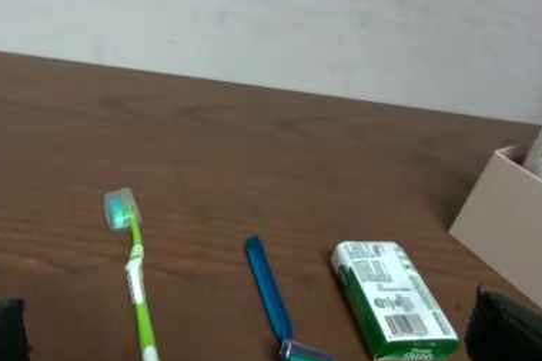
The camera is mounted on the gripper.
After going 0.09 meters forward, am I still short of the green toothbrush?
Yep.
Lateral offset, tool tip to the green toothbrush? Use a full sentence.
The off-center distance of the green toothbrush from the gripper centerline is 0.086 meters left.
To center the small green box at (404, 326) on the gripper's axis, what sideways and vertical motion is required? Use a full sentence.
The alignment correction needed for the small green box at (404, 326) in gripper coordinates is 0.104 meters right and 0.150 meters down.
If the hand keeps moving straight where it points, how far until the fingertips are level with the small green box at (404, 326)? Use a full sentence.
The approach depth from the fingertips to the small green box is about 0.141 meters.
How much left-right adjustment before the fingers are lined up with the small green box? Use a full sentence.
In the left-right direction, the small green box is displaced from the claw by 0.104 meters right.
